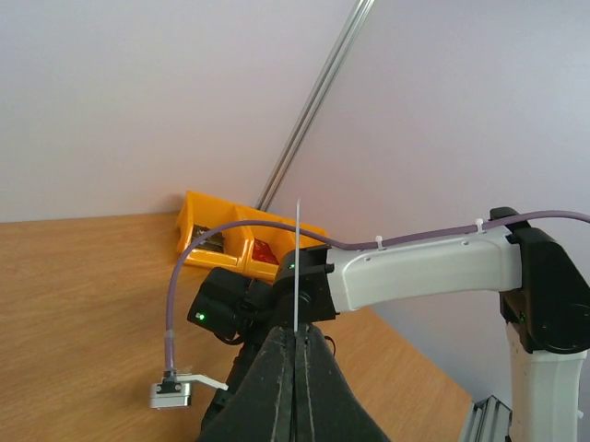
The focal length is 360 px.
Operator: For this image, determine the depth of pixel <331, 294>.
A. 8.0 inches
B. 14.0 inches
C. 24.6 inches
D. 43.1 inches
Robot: B. 14.0 inches
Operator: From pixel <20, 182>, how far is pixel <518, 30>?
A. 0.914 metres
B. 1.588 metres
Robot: A. 0.914 metres
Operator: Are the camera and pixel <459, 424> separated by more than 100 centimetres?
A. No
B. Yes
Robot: A. No
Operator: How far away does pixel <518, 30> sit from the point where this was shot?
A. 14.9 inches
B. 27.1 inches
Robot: B. 27.1 inches
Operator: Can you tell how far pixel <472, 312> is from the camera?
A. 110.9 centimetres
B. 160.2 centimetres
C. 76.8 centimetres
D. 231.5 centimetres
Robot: C. 76.8 centimetres
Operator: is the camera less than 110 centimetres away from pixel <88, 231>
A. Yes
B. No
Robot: A. Yes
